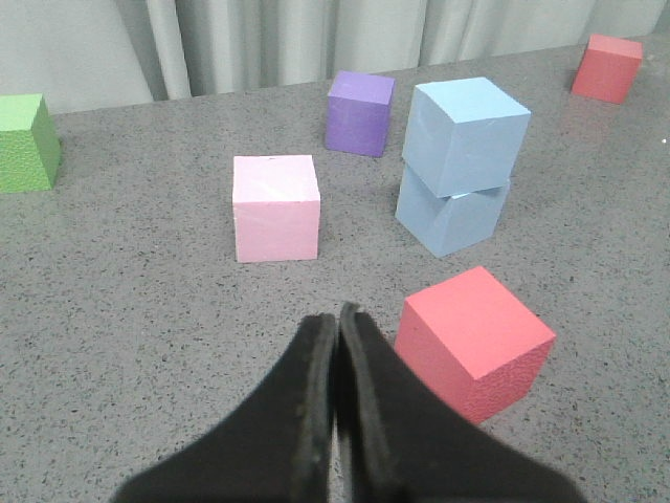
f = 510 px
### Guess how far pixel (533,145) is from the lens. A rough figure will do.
56 centimeters

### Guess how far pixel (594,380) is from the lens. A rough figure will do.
34 centimeters

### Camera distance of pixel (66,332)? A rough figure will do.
34 centimeters

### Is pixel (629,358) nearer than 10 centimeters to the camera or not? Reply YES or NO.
NO

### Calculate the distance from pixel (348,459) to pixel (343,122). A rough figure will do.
44 centimeters

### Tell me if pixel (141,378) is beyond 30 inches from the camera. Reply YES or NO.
NO

